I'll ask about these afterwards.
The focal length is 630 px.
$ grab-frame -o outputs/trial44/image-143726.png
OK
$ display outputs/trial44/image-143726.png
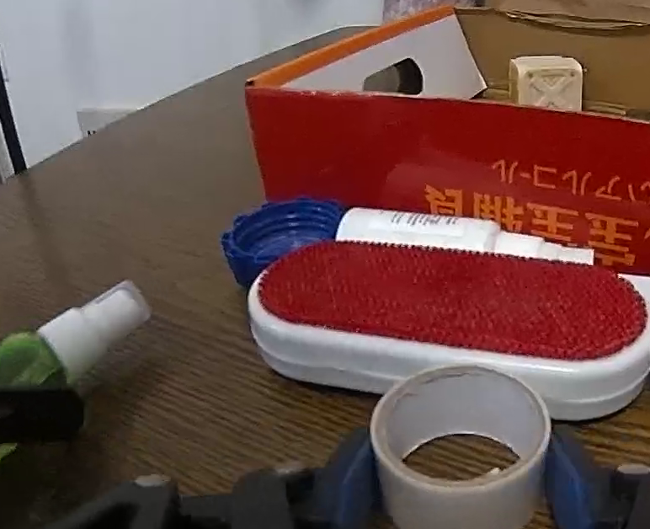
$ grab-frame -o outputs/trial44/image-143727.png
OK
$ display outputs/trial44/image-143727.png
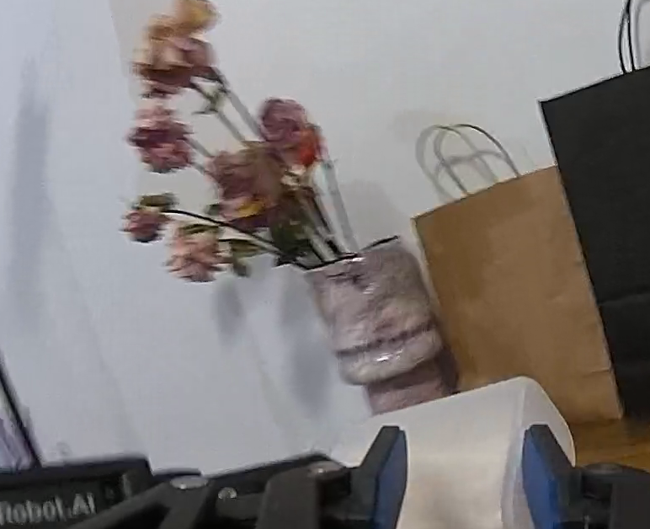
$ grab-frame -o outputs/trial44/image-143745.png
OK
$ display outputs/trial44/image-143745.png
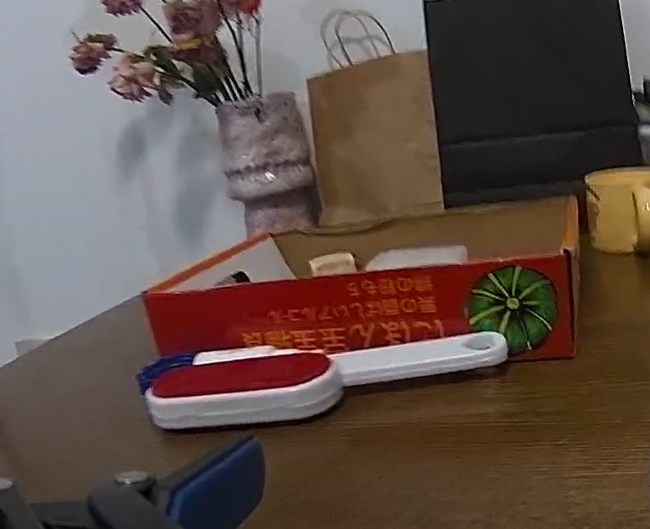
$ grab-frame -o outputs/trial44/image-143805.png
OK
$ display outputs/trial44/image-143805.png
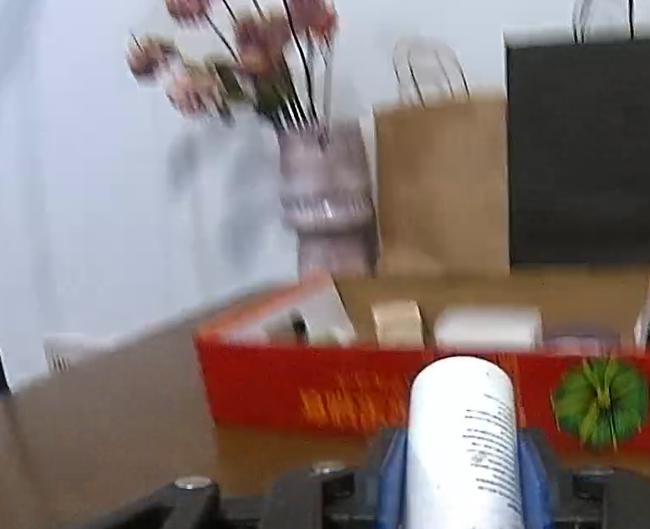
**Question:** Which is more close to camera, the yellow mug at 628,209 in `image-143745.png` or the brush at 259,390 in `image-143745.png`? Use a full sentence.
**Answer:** Depth-wise, of the yellow mug at 628,209 in `image-143745.png` and the brush at 259,390 in `image-143745.png`, the nearer is the brush.

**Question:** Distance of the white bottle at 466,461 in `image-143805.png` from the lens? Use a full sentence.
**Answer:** From where the picture was taken, the white bottle at 466,461 in `image-143805.png` is about 12 cm away.

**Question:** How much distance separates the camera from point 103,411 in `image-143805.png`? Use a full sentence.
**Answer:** Point 103,411 in `image-143805.png` has a depth from the camera of 53 cm.

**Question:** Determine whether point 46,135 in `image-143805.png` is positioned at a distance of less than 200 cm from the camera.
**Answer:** Yes

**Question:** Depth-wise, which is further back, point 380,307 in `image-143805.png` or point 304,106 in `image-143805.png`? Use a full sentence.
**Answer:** For point 380,307 in `image-143805.png` versus point 304,106 in `image-143805.png`, the deeper object is point 304,106 in `image-143805.png`.

